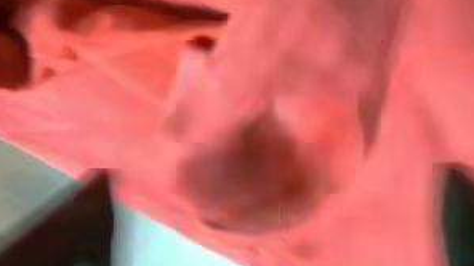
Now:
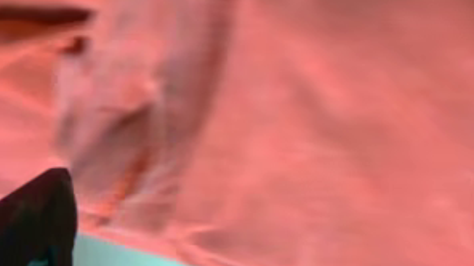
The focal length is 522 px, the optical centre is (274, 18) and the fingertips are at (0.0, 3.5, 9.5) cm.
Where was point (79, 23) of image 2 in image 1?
[214, 22]
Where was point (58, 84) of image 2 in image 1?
[176, 76]
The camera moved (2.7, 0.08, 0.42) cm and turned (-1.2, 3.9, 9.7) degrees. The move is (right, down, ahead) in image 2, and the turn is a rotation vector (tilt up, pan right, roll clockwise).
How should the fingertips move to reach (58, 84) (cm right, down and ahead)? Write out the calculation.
In image 1: (176, 76)
Lens distortion: small
Without the rotation = (176, 76) rotated by (1.2, -3.9, -9.7) degrees = (150, 85)
Disparity in x = 150 − 58 = 92 px
Pixels from centre = 150 − 274 = -124 px
Depth = (focal length × move right − pixels from centre × move ahead) / disparity = (522 × 2.7 − (-124) × 0.42) / 92 = (1409.4 − (-52.08)) / 92 = 1461.48 / 92 = 15.9 cm
Right of the camera = (x − centre x) × depth / focal length = (58 − 274) × 15.9 / 522 = -6.6 cm
Down from the camera = (y − centre y) × depth / focal length = (84 − 18) × 15.9 / 522 = 2.0 cm
From the fingertips = (right, down, depth) − fingertips = (-6.6, 2.0, 15.9) − (0.0, 3.5, 9.5) = (-6.6, -1.5, 6.4) cm
Would closing now pinch that exact spot? no
